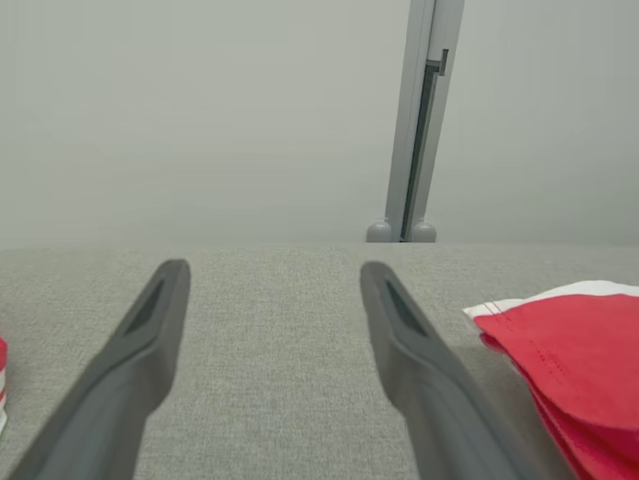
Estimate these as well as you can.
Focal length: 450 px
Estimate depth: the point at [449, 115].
650 millimeters
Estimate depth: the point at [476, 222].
735 millimeters
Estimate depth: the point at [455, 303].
325 millimeters
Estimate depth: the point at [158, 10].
567 millimeters
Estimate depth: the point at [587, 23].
596 millimeters
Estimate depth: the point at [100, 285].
341 millimeters
